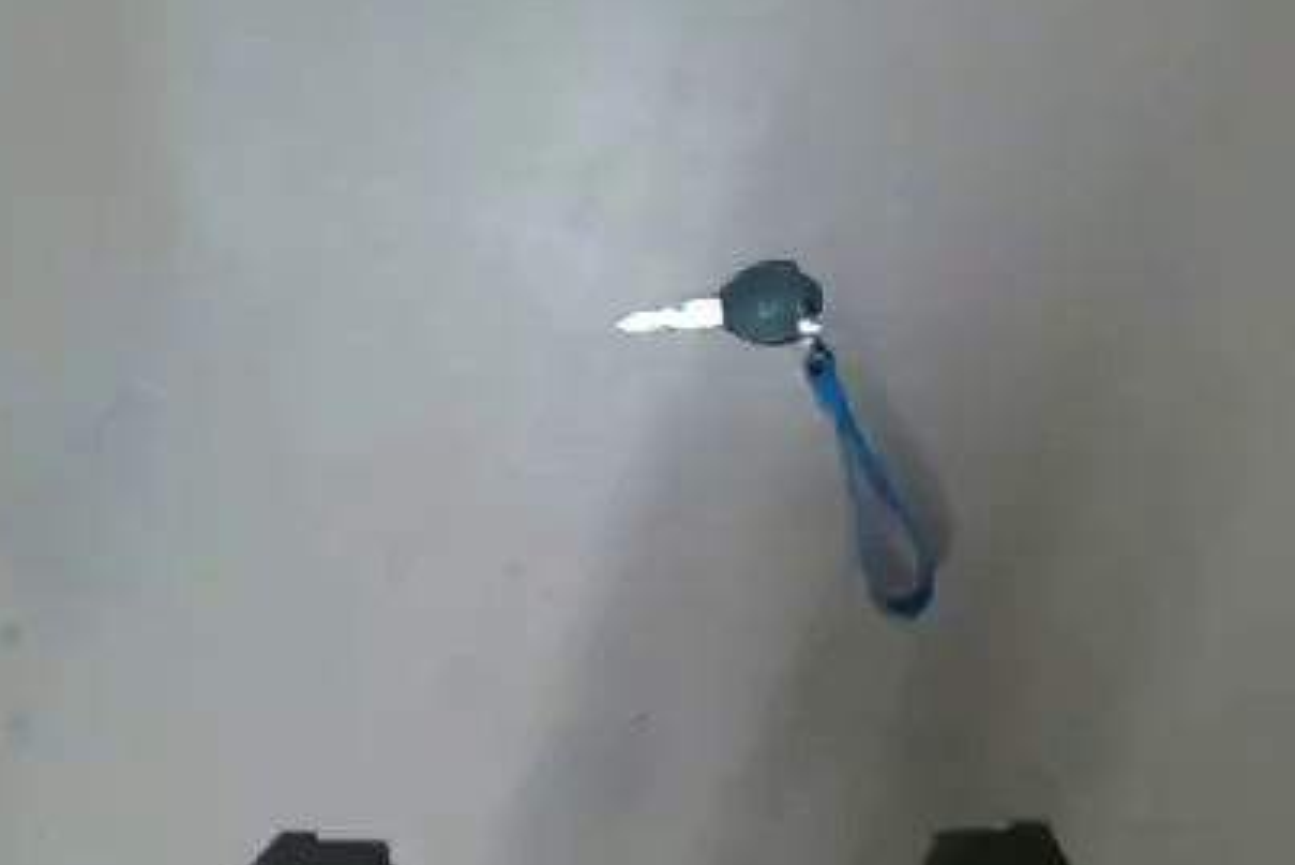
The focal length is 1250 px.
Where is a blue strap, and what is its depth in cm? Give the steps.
Position in the image: (894, 551)
Edges: (825, 345), (916, 616)
Span in pixels = √((916 - 825)² + (616 - 345)²) = 286 px
Physical span ≈ 10.0 cm
Depth = focal length · physical span / span in pixels = 1250 · 10.0 / 286 = 43.7 cm
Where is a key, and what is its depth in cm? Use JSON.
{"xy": [772, 307], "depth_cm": 41.6}
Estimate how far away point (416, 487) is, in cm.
42.5
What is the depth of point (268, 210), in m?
0.410
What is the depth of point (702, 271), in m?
0.416
